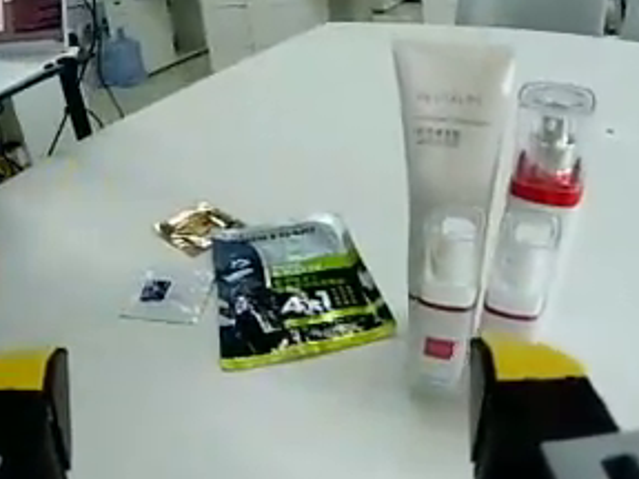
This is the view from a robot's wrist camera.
Looking at the spot at (x=207, y=355) and the spot at (x=196, y=78), what sits nearer the lens is the spot at (x=207, y=355).
Looking at the spot at (x=380, y=455) and the spot at (x=14, y=347), what sits nearer the lens is the spot at (x=380, y=455).
Looking at the spot at (x=178, y=129) and the spot at (x=222, y=231), what sits nearer the lens is the spot at (x=222, y=231).
The estimated depth of the spot at (x=112, y=129) from the camera is 66.4 centimetres.
The distance from the spot at (x=112, y=129) to the spot at (x=14, y=347) is 45.5 centimetres.
The spot at (x=178, y=129) and the spot at (x=380, y=455) are 54.2 centimetres apart.
